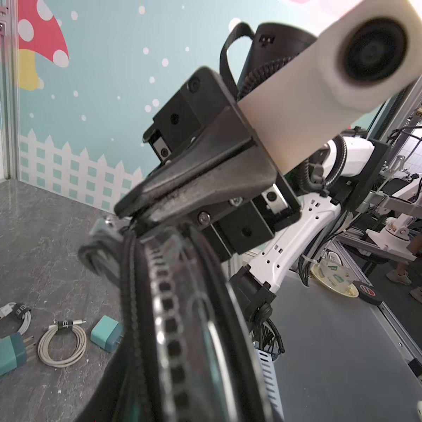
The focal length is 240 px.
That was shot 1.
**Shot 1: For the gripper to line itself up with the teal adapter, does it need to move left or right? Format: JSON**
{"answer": "left"}

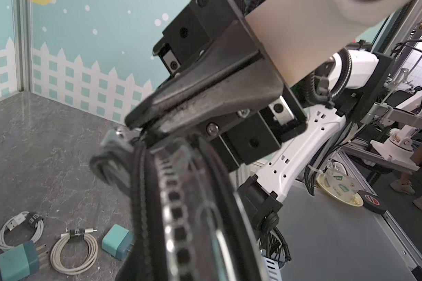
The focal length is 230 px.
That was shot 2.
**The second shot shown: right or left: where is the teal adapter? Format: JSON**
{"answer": "left"}

